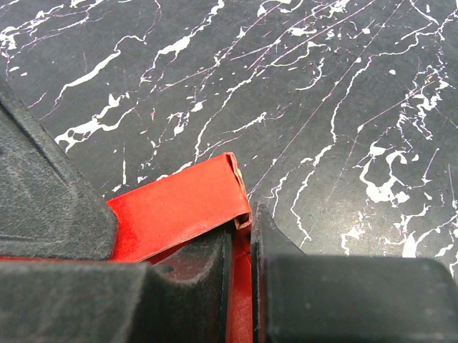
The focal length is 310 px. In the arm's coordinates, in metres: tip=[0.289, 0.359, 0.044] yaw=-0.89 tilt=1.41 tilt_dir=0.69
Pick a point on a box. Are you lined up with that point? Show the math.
Box: pixel (178, 207)
Going straight down, the gripper lands at: (243, 211)
Offset right in the image ≈ -0.016 m
Offset up in the image ≈ -0.022 m
Image right, in the arm's axes = (cos(yaw), sin(yaw)) = (cos(-0.89), sin(-0.89)) = (0.629, -0.777)
Image up, in the arm's axes = (-sin(yaw), cos(yaw)) = (0.777, 0.629)
Move = offset right × image right + offset up × image up = -0.016 × (0.629, -0.777) + (-0.022) × (0.777, 0.629) = (-0.027, -0.001) m
New position = tip + move = (0.289, 0.359) + (-0.027, -0.001) = (0.262, 0.358) m
Length of the move = √((-0.027)² + (-0.001)²) = 0.027 m
Lined up (within 0.02 m)? 0.027 ≥ 0.02, so no
